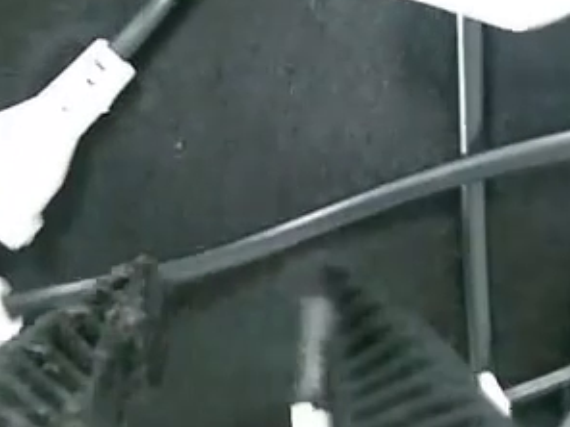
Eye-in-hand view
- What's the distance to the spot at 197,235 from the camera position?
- I'd say 16.6 cm.
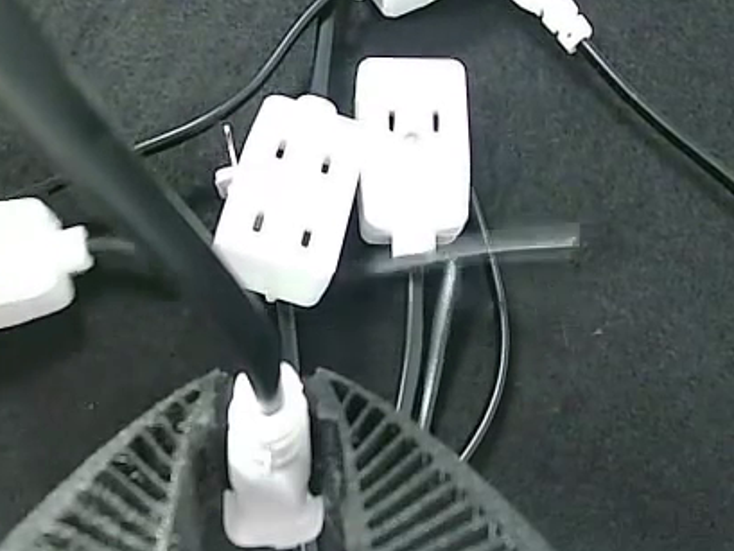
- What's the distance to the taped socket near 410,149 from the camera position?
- I'd say 21.4 cm.
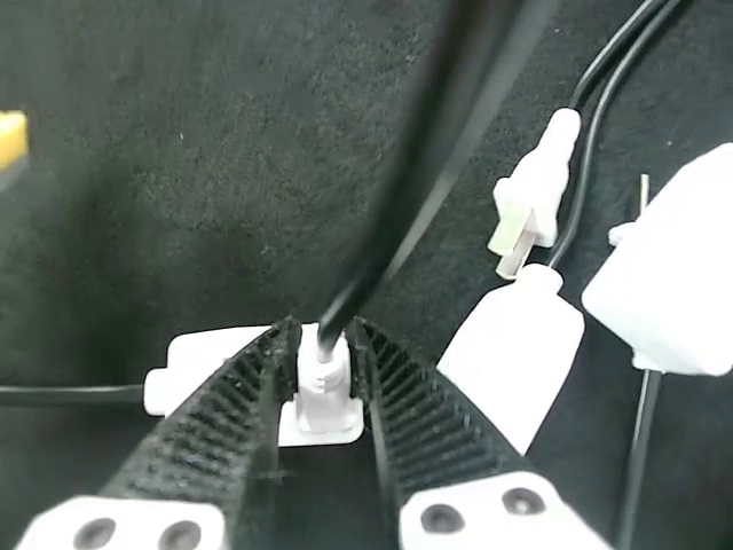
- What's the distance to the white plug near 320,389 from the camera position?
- I'd say 12.1 cm.
